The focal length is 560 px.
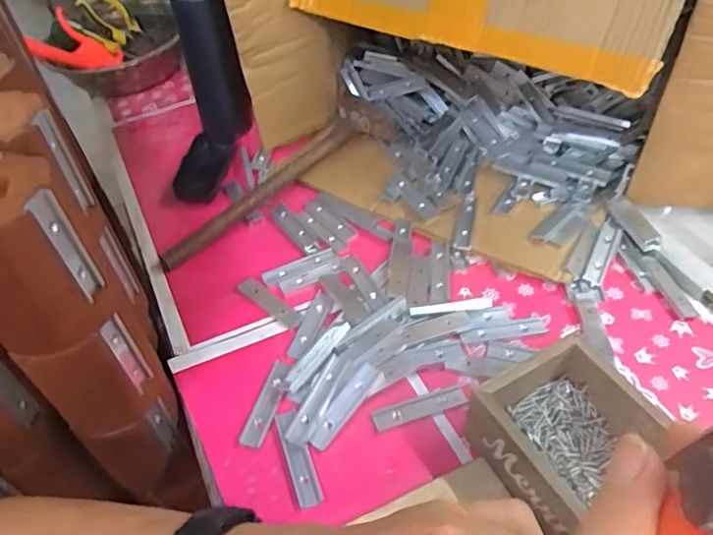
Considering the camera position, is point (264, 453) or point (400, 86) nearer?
point (264, 453)

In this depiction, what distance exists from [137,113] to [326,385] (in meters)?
0.548

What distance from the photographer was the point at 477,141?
68.6 cm

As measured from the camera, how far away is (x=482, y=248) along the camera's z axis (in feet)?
1.897

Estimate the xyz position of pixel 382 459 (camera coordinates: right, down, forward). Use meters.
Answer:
(0.020, 0.148, 0.434)

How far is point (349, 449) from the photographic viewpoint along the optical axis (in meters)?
0.439

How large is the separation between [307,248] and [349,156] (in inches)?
6.24

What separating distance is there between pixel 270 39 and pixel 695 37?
41.3 cm

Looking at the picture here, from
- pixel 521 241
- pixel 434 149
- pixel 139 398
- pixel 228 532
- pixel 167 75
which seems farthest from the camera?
pixel 167 75

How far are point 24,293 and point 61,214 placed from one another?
4.9 centimetres

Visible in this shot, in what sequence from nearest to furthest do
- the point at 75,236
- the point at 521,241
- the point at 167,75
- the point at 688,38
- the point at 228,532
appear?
the point at 228,532, the point at 75,236, the point at 688,38, the point at 521,241, the point at 167,75

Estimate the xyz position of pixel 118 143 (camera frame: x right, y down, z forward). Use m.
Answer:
(-0.327, -0.170, 0.771)

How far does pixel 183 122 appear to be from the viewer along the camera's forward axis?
2.564 feet

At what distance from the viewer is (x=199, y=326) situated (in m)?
0.538

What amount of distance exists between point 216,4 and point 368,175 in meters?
0.256

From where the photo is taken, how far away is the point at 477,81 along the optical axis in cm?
71.7

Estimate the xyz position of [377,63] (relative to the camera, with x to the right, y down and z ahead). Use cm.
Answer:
(2.8, -27.3, 75.4)

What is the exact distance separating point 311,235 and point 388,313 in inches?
5.95

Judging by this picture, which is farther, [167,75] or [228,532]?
[167,75]

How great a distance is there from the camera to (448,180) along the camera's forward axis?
0.638 m

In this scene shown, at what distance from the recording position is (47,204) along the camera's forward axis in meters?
0.313

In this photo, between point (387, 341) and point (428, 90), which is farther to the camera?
point (428, 90)

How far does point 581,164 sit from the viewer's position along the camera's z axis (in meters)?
0.612
